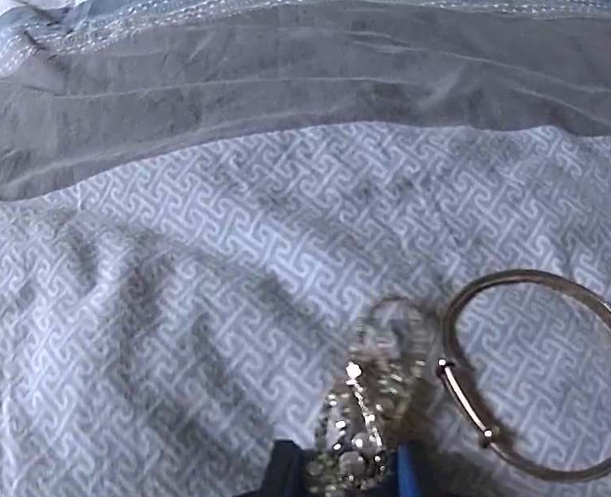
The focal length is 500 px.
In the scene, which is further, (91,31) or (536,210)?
(91,31)

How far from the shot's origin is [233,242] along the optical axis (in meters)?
0.155

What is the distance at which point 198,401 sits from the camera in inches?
4.75

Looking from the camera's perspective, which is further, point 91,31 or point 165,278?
point 91,31

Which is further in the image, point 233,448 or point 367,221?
point 367,221

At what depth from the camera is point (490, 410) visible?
0.118 m

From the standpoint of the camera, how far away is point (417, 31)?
0.838 feet

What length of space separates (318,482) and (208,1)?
30.1cm

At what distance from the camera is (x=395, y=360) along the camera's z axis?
0.125 meters

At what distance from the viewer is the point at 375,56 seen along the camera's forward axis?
0.228m

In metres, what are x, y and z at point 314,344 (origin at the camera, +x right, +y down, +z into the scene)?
(0.002, 0.026, 0.131)

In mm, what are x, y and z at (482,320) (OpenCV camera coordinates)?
(51, 20, 137)

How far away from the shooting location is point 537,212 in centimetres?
16.1

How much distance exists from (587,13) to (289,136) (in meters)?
0.288

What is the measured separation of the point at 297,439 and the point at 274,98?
143 millimetres

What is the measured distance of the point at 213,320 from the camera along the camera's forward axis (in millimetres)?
136

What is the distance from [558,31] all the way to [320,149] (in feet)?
0.698

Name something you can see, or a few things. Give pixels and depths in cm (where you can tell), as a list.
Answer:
- patterned bedspread [114, 347]: 13.0 cm
- thin silver bangle [547, 375]
- silver rhinestone chain bracelet [370, 394]
